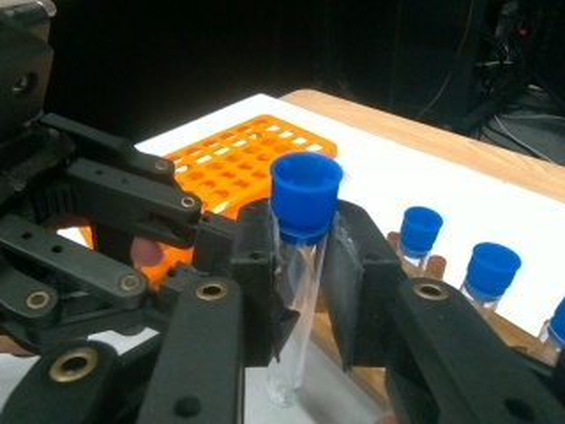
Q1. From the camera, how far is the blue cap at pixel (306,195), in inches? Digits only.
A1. 2.8

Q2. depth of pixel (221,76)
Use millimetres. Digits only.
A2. 1288

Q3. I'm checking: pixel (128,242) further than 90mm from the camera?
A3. yes

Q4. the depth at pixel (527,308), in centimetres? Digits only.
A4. 27.4

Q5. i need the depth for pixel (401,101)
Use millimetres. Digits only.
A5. 1661

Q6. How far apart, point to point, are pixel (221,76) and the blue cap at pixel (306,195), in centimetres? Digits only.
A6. 131.5

